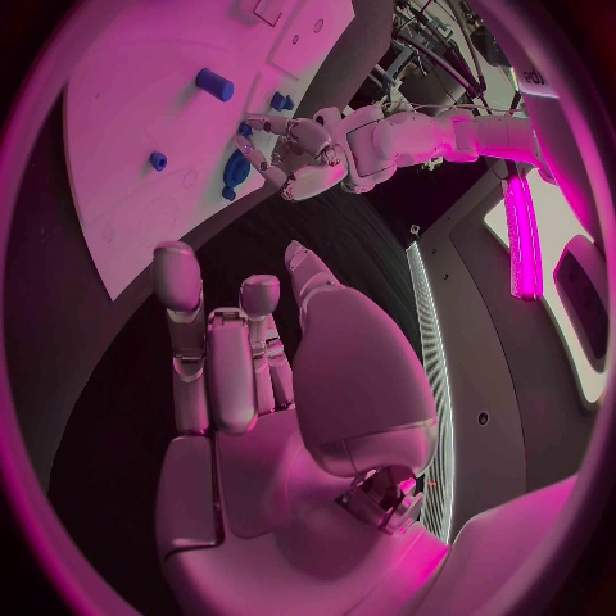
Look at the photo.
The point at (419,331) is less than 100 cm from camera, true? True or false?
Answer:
False
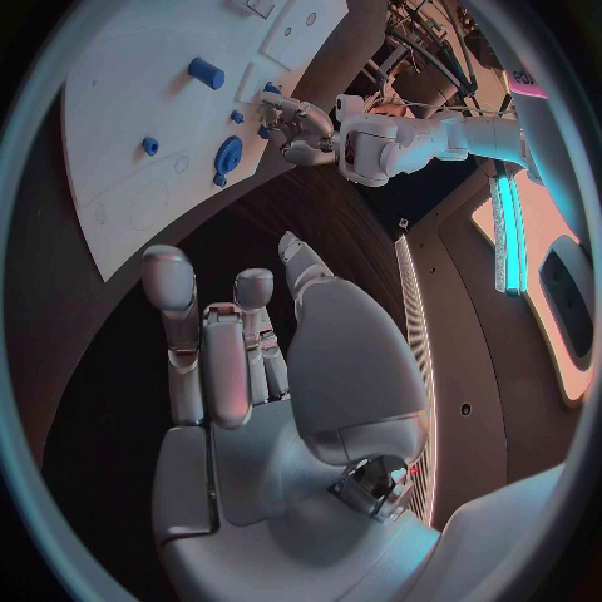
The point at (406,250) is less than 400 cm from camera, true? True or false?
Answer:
True
